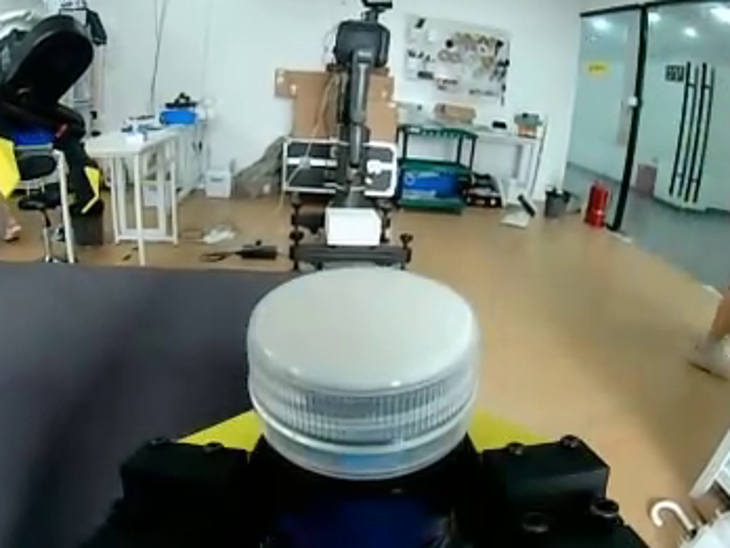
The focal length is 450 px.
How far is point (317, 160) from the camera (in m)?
3.44
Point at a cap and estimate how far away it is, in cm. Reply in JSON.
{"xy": [363, 355], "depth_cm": 7.4}
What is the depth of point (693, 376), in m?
1.65
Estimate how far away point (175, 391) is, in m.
0.35
